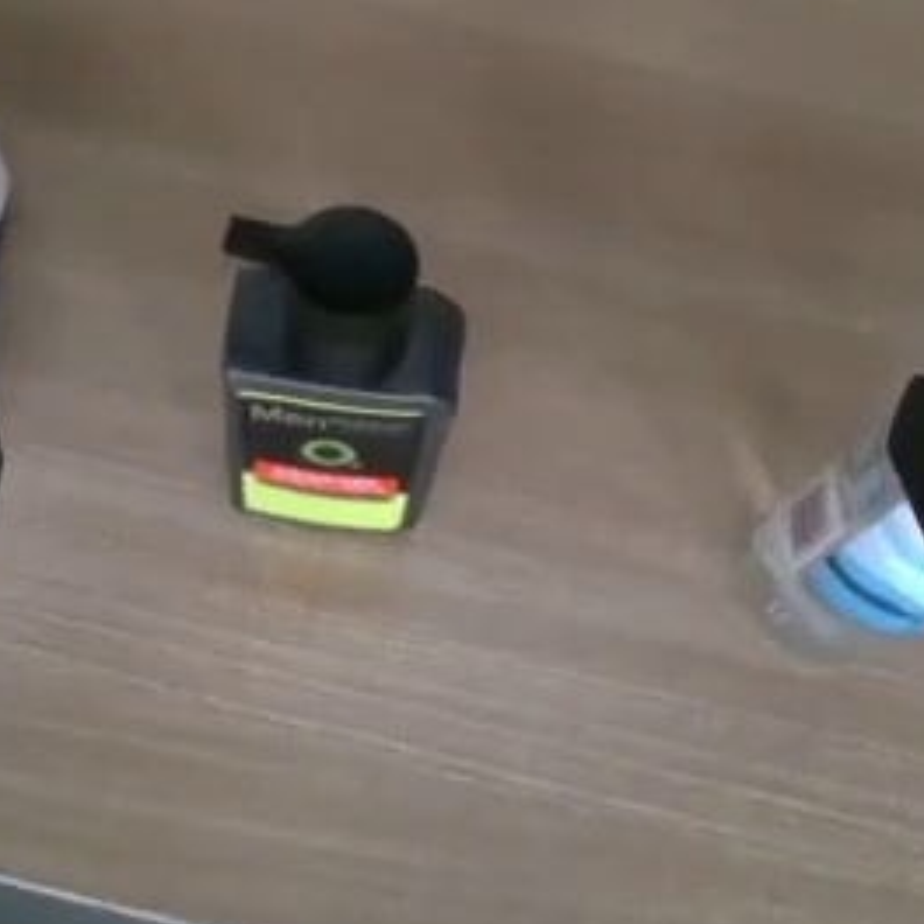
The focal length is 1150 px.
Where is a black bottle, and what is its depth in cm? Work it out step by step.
Pixel: (341, 351)
Edge pixels: (225, 369), (460, 369)
Apparent size = 460 − 225 = 235 px
Actual size ≈ 6.4 cm
Distance = focal length × actual size ÷ apparent size = 1150 × 6.4 ÷ 235 = 31.3 cm
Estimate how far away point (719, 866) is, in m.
0.357
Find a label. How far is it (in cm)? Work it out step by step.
Pixel: (334, 453)
Edge pixels: (247, 454), (414, 473)
Apparent size = √((414 − 247)² + (473 − 454)²) = 168 px
Actual size ≈ 5.0 cm
Distance = focal length × actual size ÷ apparent size = 1150 × 5.0 ÷ 168 = 34.2 cm
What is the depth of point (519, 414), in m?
0.412
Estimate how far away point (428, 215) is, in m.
0.440
